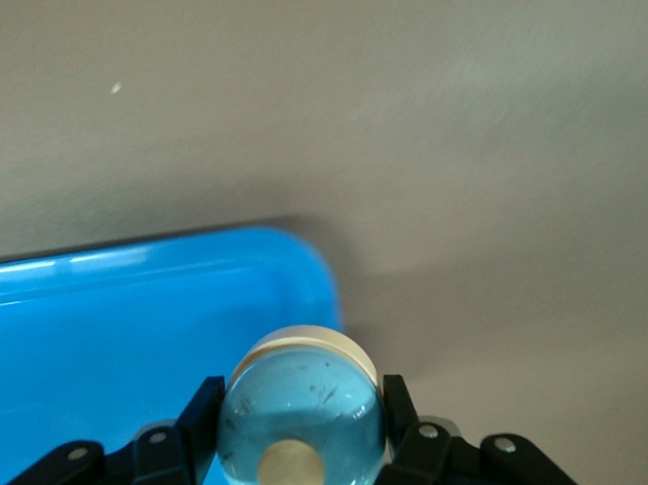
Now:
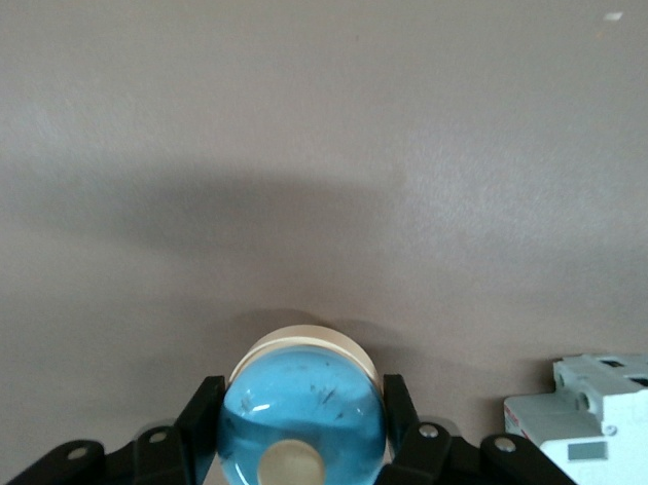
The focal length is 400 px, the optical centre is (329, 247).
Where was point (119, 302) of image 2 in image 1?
[567, 205]
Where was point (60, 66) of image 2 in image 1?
[474, 23]
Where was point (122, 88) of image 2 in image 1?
[532, 22]
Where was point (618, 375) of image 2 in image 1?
out of view
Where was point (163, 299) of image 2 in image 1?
[602, 189]
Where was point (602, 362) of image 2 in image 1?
out of view
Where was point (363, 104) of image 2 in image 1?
out of view
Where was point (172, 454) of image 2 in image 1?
on the gripper
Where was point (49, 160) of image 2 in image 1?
[484, 109]
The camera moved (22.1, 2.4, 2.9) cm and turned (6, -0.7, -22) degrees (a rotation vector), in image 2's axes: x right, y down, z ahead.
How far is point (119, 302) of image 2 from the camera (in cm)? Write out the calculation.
Match in image 1: (567, 205)
Lens distortion: small
Without the rotation = (567, 205) rotated by (-6, 0.7, 22) degrees = (566, 340)
Shift in x = 566 - 119 = 447 px
Pixels from centre = 566 - 329 = 237 px
Depth = (focal length × move right - pixels from centre × move ahead) / shift = (400 × 22.1 - 237 × 2.9) / 447 = (8840 - 687.3) / 447 = 8152.7 / 447 = 18.2 cm
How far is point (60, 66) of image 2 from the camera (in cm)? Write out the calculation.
Match in image 1: (474, 23)
Lens distortion: small
Without the rotation = (474, 23) rotated by (-6, 0.7, 22) degrees = (536, 140)
Shift in x = 536 - 60 = 476 px
Pixels from centre = 536 - 329 = 207 px
Depth = (focal length × move right - pixels from centre × move ahead) / shift = (400 × 22.1 - 207 × 2.9) / 476 = (8840 - 600.3) / 476 = 8239.7 / 476 = 17.3 cm
